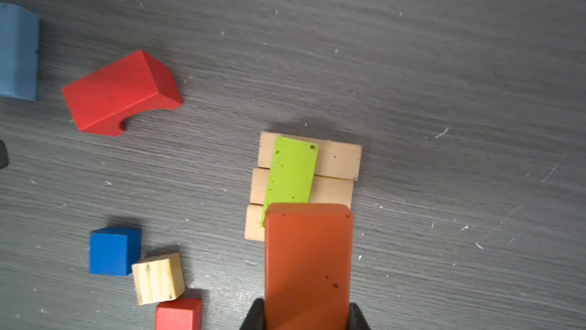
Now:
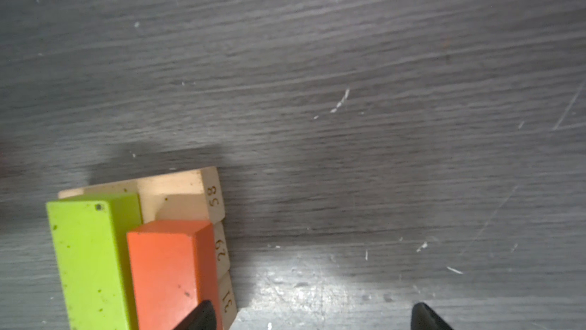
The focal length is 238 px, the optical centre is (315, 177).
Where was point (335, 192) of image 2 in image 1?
[424, 183]
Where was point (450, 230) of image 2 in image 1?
[481, 221]
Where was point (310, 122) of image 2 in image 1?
[422, 139]
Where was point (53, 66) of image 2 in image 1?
[270, 53]
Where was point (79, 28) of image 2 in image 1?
[298, 38]
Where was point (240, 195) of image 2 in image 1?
[367, 169]
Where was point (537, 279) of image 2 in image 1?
[520, 260]
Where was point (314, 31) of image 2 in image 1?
[438, 92]
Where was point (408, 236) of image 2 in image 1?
[458, 219]
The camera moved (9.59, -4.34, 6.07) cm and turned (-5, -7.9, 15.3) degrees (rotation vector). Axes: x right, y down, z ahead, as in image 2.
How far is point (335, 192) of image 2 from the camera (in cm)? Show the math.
Same point in image 1: (424, 183)
Lens distortion: small
Without the rotation = (424, 183) rotated by (5, 7.9, -15.3) degrees = (462, 126)
Parallax in x = 462 − 335 = 127 px
Pixels from centre = 462 − 315 = 147 px
Depth = (focal length × move right − pixels from centre × move ahead) ÷ parallax = (238 × 9.59 − 147 × 6.07) ÷ 127 = (2282.42 − 892.29) ÷ 127 = 1390.13 ÷ 127 = 10.9 cm
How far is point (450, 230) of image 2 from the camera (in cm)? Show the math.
Same point in image 1: (481, 221)
Lens distortion: small
Without the rotation = (481, 221) rotated by (5, 7.9, -15.3) degrees = (538, 149)
Parallax in x = 538 − 450 = 88 px
Pixels from centre = 538 − 315 = 223 px
Depth = (focal length × move right − pixels from centre × move ahead) ÷ parallax = (238 × 9.59 − 223 × 6.07) ÷ 88 = (2282.42 − 1353.61) ÷ 88 = 928.81 ÷ 88 = 10.6 cm
